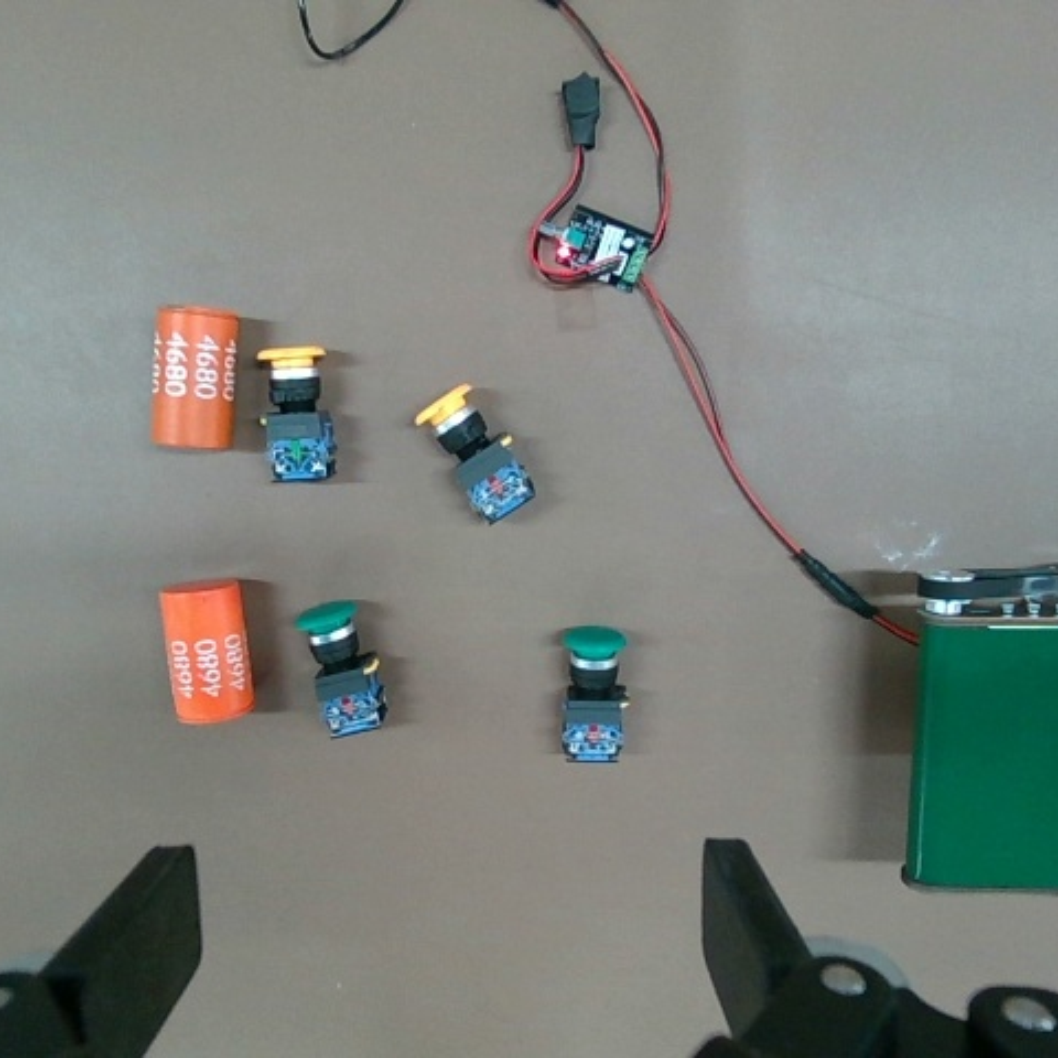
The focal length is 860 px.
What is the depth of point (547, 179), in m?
0.497
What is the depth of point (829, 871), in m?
0.549
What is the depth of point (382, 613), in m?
0.540
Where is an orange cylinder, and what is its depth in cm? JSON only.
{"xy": [197, 340], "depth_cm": 48.5}
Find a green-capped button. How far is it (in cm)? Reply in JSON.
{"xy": [594, 640], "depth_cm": 51.1}
